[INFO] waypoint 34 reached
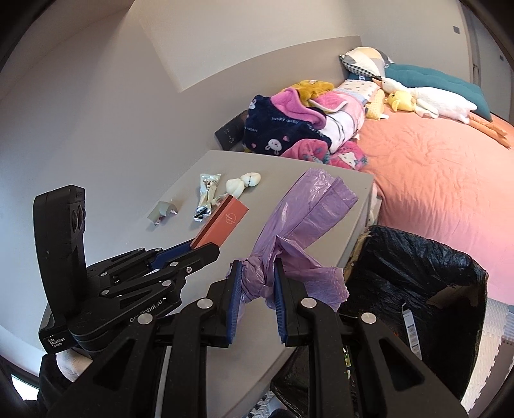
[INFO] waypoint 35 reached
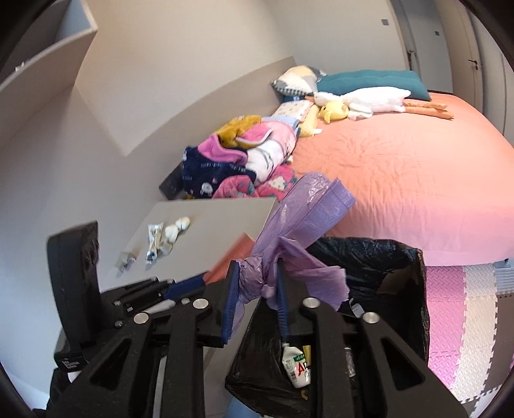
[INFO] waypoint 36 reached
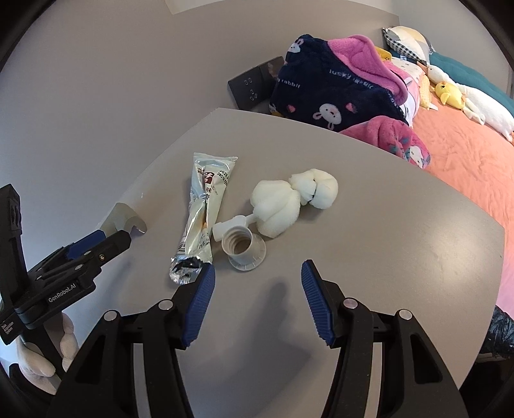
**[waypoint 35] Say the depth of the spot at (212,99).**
88.9 centimetres

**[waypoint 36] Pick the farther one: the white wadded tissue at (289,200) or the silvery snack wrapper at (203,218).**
the silvery snack wrapper

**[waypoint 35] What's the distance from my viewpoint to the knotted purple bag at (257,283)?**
11.3 centimetres

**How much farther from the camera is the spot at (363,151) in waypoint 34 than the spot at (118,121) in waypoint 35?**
24.9 centimetres

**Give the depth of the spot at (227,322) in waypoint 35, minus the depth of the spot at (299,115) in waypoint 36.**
-26.4 centimetres

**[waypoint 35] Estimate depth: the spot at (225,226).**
42.7 centimetres

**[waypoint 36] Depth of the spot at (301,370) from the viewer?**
10.2 centimetres

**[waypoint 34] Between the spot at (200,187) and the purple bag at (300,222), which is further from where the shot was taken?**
the spot at (200,187)

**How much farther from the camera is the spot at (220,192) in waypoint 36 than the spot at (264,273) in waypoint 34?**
7.9 centimetres

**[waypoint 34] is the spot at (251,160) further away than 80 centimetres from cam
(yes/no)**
no

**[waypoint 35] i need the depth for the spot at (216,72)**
88.5 centimetres

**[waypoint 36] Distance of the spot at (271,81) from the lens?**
37.5 centimetres

